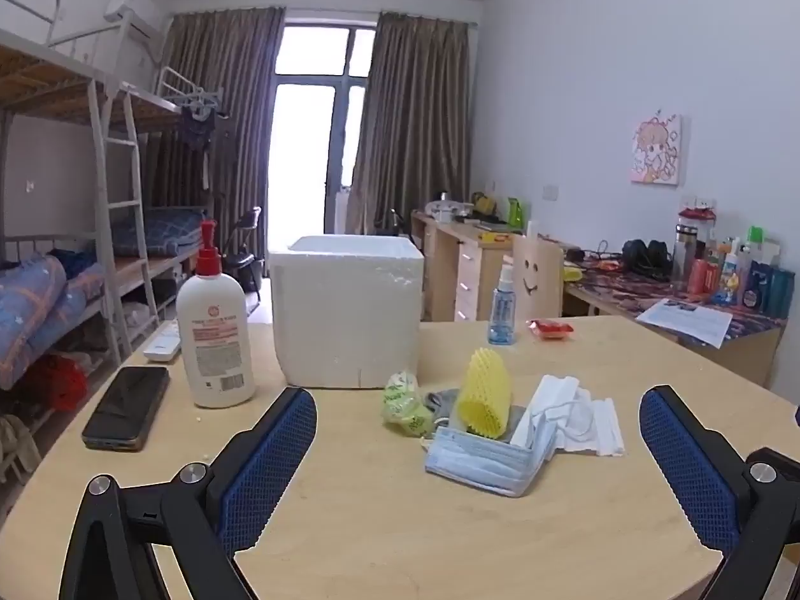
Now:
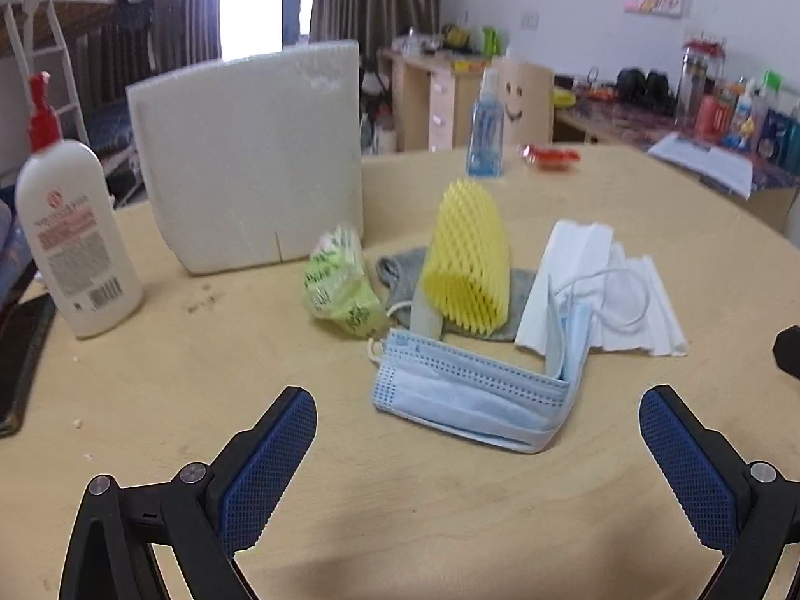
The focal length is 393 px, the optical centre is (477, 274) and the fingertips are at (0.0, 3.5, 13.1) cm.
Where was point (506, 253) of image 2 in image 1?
[509, 396]
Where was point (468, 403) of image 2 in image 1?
[480, 465]
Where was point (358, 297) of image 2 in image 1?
[418, 411]
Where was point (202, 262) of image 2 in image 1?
[303, 379]
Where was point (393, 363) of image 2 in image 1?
[439, 444]
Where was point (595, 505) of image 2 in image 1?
[551, 524]
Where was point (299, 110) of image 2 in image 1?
[386, 295]
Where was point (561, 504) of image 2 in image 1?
[530, 522]
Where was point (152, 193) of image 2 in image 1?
[276, 326]
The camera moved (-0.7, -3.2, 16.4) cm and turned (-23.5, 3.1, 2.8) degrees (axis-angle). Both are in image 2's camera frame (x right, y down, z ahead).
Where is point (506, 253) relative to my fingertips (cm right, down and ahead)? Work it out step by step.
Match in image 1: (509, 396)
Lens distortion: too large to triangulate
Depth ≈ 26.2 cm
Right of the camera = (x - centre x) × depth / focal length = (506 - 477) × 26.2 / 393 = 1.9 cm
Down from the camera = (y - centre y) × depth / focal length = (253 - 274) × 26.2 / 393 = -1.4 cm
Offset = (right, down, depth) - fingertips = (1.9, -1.4, 26.2) - (0.0, 3.5, 13.1) = (1.9, -4.9, 13.1) cm
Between the fingers? no
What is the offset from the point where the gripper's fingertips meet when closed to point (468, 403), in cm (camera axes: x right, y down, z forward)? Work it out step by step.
Match in image 1: (480, 465)
Lens distortion: too large to triangulate
Depth ≈ 17.3 cm
Right of the camera ≈ -0.4 cm
Down from the camera ≈ 5.9 cm
Offset = (right, down, depth) - fingertips = (-0.4, 5.9, 17.3) - (0.0, 3.5, 13.1) = (-0.4, 2.4, 4.2) cm
Between the fingers? no
